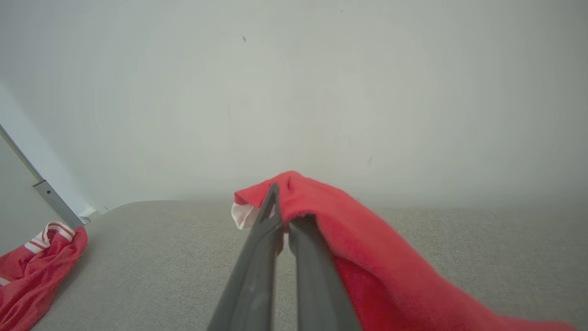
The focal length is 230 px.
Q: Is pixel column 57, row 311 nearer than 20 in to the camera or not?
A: yes
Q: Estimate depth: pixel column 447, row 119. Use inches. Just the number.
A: 14.4
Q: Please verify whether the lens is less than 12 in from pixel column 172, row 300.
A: yes
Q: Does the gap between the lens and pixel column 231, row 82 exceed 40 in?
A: no
